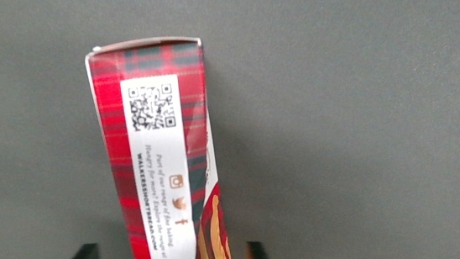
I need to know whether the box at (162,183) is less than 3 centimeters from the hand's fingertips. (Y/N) N
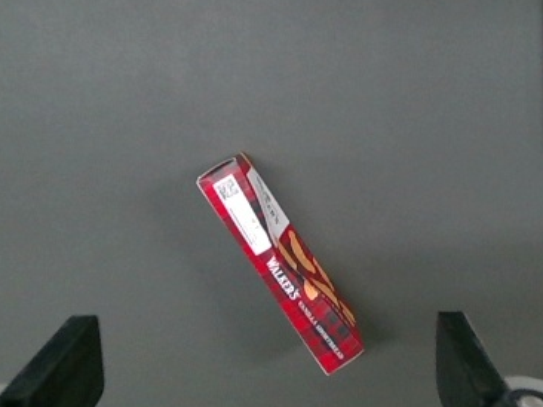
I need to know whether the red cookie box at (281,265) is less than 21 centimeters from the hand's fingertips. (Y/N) N
